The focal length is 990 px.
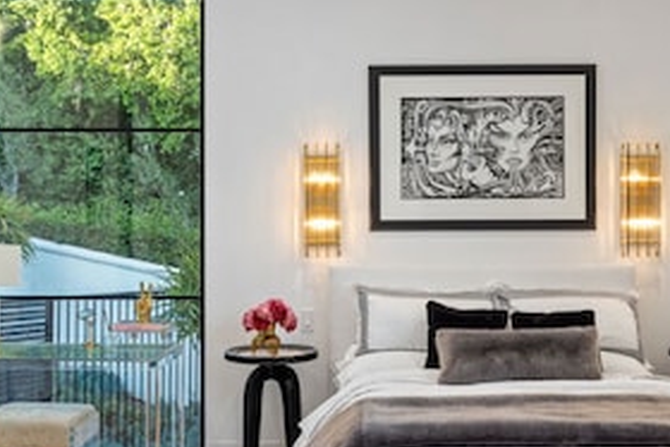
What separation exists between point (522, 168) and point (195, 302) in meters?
1.97

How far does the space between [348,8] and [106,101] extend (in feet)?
4.79

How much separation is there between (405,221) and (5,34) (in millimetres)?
2500

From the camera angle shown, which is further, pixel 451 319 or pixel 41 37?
pixel 41 37

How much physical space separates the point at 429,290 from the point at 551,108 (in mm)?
1221

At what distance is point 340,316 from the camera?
17.4 feet

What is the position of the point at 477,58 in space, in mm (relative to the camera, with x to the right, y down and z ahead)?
(784, -901, 5505)

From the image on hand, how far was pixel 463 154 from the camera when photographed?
5.47 meters

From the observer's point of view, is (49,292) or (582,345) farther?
(49,292)

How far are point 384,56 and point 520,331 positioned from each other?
1865mm

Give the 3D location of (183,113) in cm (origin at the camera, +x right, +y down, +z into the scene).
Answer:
(-85, -61, 565)

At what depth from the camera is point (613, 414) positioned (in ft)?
10.5

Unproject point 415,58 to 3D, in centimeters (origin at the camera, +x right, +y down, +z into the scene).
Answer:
(44, -90, 551)

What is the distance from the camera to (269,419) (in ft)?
17.8

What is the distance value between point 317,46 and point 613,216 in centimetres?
188

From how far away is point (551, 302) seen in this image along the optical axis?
4.92 m

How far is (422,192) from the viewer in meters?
5.46

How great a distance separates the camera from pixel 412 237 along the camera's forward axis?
5.46 meters

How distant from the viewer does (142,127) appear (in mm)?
5652

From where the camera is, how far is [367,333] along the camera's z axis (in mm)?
4974

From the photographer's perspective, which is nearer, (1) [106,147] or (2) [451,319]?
(2) [451,319]
